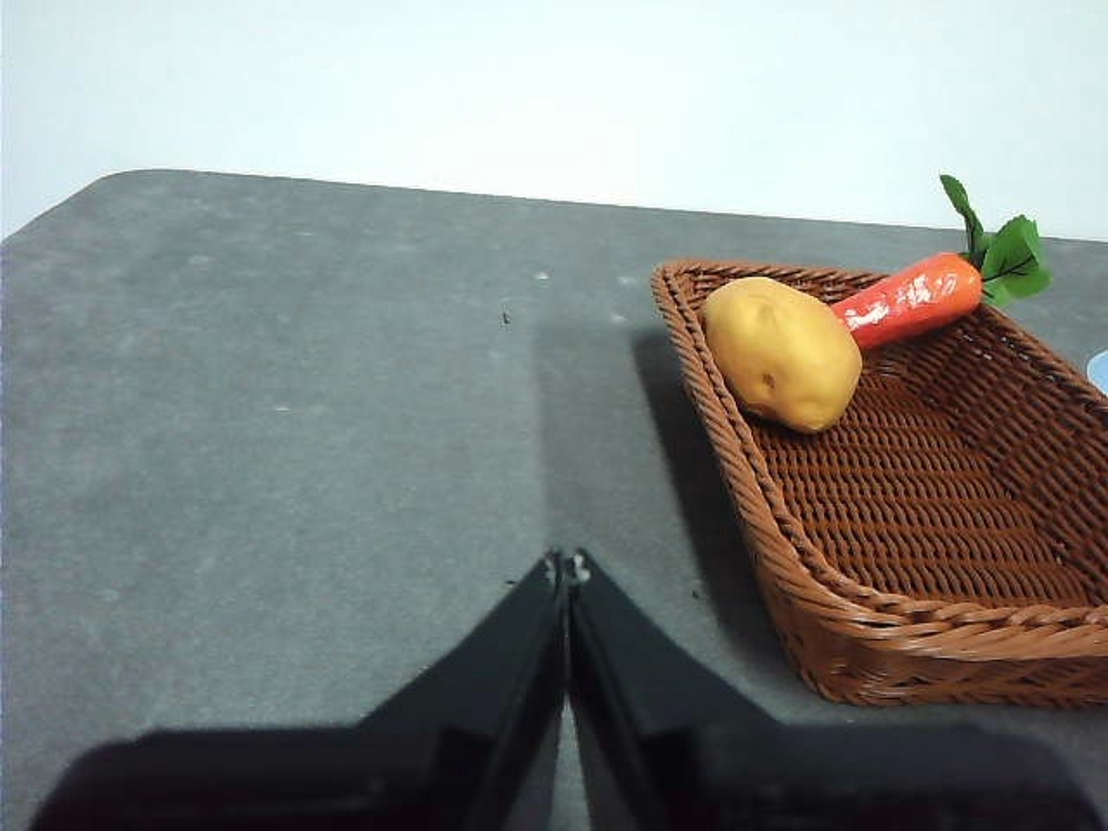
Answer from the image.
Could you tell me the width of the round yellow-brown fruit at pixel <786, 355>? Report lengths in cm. The round yellow-brown fruit at pixel <786, 355>: about 8.0 centimeters.
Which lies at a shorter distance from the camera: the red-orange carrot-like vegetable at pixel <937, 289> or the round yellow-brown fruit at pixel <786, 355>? The round yellow-brown fruit is closer.
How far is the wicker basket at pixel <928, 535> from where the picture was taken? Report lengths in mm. It's 346 millimeters away.
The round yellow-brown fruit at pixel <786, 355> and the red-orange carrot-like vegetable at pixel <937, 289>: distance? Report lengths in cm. That's roughly 12.1 centimeters.
